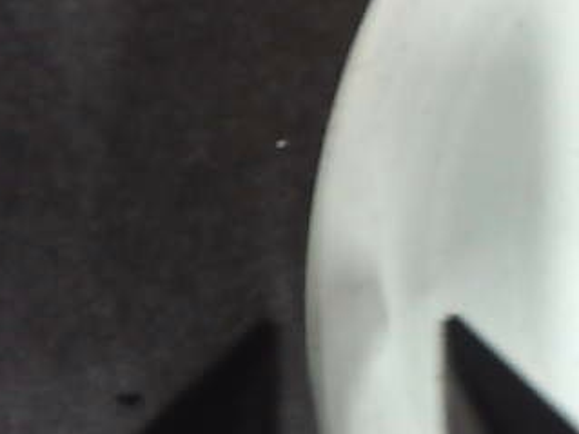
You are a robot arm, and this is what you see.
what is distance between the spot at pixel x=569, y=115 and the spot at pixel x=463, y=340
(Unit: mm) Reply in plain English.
The real-world distance between the spot at pixel x=569, y=115 and the spot at pixel x=463, y=340 is approximately 48 millimetres.

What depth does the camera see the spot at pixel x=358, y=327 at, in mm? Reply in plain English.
The spot at pixel x=358, y=327 sits 127 millimetres from the camera.

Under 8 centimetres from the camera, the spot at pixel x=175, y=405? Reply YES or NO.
NO

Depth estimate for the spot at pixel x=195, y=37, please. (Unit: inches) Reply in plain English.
The spot at pixel x=195, y=37 lies at roughly 5.2 inches from the camera.

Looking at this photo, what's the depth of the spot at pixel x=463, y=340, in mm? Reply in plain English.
The depth of the spot at pixel x=463, y=340 is 112 millimetres.

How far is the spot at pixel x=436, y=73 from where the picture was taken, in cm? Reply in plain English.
Relative to the camera, the spot at pixel x=436, y=73 sits at a depth of 12.4 centimetres.

